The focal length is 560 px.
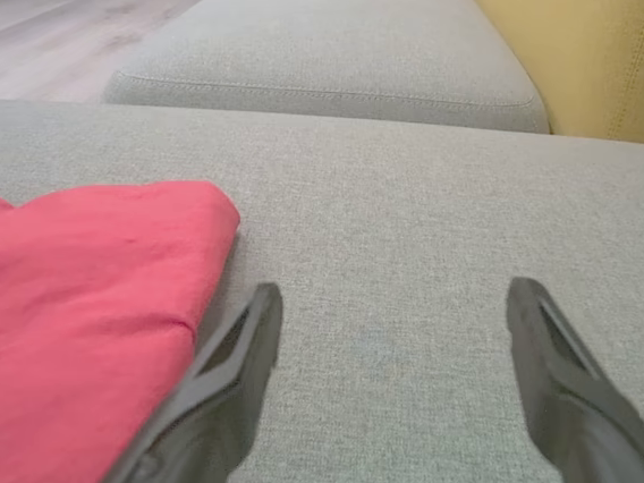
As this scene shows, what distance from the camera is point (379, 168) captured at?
375mm

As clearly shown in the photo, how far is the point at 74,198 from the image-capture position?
10.69 inches

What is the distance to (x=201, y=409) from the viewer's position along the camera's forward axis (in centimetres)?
8.3

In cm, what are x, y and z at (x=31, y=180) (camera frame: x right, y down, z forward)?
(-16.7, -3.5, 34.3)

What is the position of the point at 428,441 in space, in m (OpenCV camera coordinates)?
(0.039, 0.074, 0.201)

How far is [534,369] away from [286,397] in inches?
5.69

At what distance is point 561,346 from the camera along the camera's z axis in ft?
0.278

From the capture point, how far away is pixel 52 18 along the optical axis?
2354mm

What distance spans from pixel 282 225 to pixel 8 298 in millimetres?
134

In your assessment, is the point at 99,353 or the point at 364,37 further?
the point at 364,37

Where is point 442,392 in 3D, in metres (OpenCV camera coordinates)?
(0.048, 0.060, 0.217)

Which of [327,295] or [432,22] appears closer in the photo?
[327,295]

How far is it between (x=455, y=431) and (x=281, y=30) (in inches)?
26.76

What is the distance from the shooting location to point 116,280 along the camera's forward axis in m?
0.223

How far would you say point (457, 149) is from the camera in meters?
0.418

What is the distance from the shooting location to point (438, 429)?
8.07 inches

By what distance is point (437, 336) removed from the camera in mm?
241

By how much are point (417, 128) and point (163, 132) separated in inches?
7.67

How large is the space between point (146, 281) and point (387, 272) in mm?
113

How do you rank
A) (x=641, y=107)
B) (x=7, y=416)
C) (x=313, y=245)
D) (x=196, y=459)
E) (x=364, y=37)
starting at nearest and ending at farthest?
(x=196, y=459)
(x=7, y=416)
(x=313, y=245)
(x=641, y=107)
(x=364, y=37)

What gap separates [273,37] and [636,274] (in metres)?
0.596

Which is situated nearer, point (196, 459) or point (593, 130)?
point (196, 459)

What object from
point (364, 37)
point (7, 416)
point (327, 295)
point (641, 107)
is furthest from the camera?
point (364, 37)
